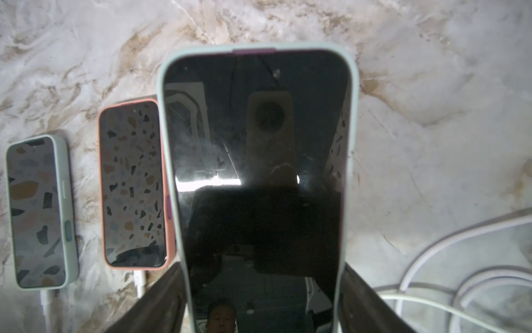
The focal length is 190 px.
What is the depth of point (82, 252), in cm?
19.9
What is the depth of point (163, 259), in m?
0.17
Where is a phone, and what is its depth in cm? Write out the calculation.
Position in the image: (259, 143)
Edges: (170, 188), (348, 187)
Size in the image = √((348 - 170)² + (188 - 187)²) = 178 px
Actual size ≈ 7.3 cm
Distance from the camera = focal length · actual size / size in the image = 190 · 7.3 / 178 = 7.8 cm
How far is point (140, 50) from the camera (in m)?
0.19
